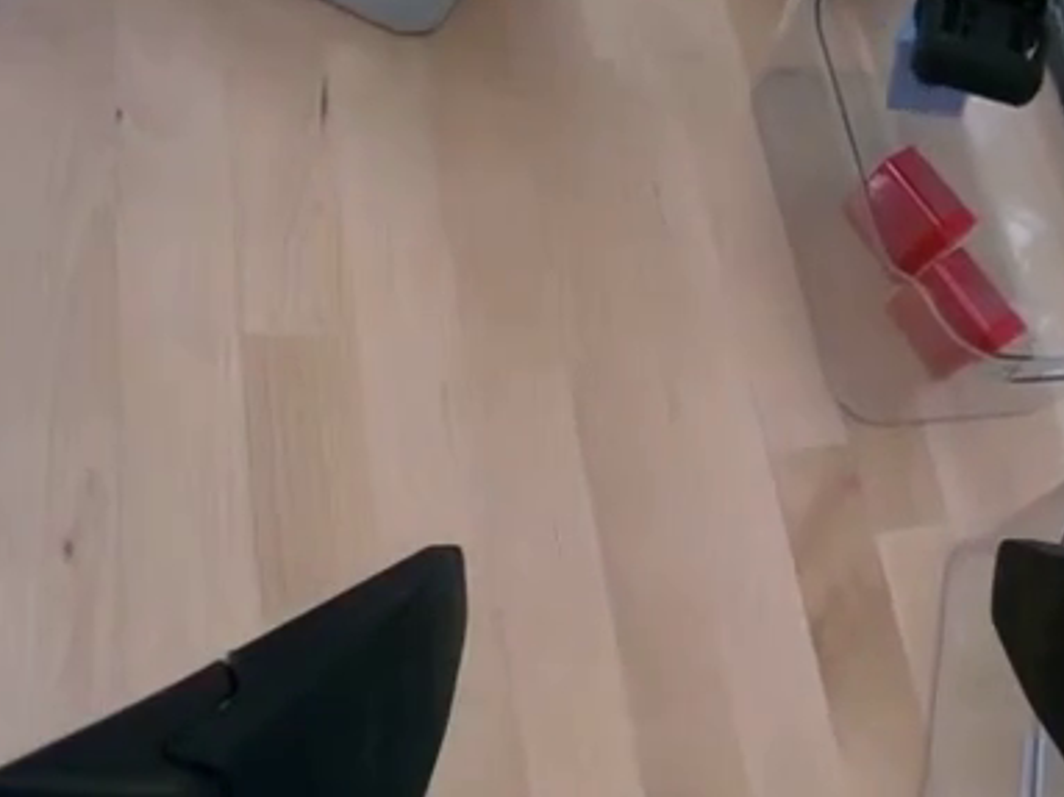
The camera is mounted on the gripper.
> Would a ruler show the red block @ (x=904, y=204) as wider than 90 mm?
nope
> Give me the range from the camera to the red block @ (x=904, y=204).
48.3 cm from the camera.
